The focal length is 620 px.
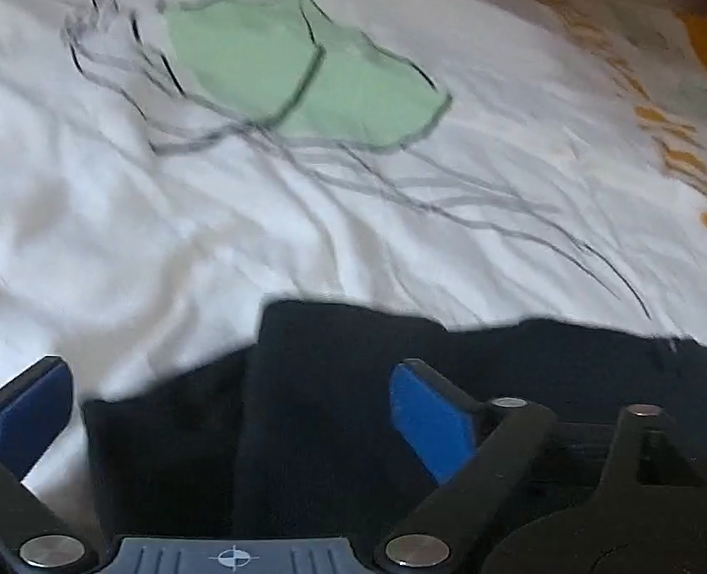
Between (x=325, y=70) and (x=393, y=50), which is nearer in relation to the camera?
(x=325, y=70)

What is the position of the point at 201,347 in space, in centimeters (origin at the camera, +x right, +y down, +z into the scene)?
(-5.3, 2.2, 21.3)

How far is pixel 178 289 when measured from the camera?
0.756 feet

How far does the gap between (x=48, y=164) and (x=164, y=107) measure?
3.60 inches

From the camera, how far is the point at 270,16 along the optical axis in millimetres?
487

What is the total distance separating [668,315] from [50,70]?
1.296 ft

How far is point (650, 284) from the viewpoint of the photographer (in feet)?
1.230

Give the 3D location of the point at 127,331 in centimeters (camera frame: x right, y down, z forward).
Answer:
(-7.7, 1.6, 20.2)

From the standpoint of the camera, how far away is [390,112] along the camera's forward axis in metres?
0.416

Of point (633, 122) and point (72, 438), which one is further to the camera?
point (633, 122)

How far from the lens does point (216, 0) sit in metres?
0.469

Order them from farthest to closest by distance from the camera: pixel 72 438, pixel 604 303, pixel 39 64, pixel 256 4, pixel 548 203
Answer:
pixel 256 4 > pixel 548 203 > pixel 604 303 > pixel 39 64 > pixel 72 438

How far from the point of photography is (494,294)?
31.0 centimetres

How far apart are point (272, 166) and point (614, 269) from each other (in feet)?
0.726

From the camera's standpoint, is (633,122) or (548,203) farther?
(633,122)

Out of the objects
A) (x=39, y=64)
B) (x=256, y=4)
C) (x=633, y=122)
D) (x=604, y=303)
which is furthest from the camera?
(x=633, y=122)

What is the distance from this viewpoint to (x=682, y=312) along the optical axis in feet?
1.207

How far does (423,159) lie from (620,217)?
0.553 feet

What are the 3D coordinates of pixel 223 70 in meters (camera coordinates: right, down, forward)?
(-0.081, -0.139, 0.371)

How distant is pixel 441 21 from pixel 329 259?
0.424 meters

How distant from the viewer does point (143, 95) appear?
11.99 inches

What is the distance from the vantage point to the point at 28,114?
247mm

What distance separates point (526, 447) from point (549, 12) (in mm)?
912
